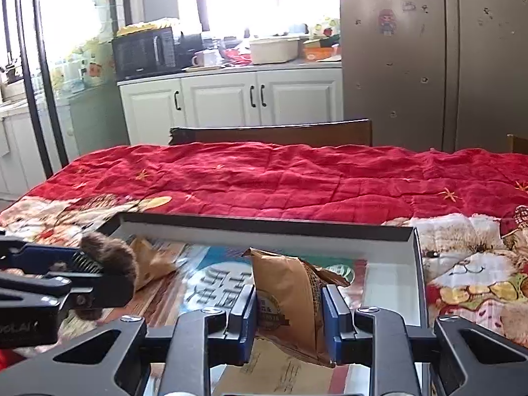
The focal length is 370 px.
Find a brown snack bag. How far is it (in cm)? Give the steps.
Pixel: (288, 284)
Endpoints: (280, 347), (299, 258)
Apparent size = sqrt((299 - 280)**2 + (347 - 258)**2) = 91 px
Actual size ~ 3.5 cm
Distance = focal length * actual size / apparent size = 370 * 3.5 / 91 = 14.2 cm
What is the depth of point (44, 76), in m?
1.53
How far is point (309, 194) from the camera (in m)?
0.47
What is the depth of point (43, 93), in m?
1.58
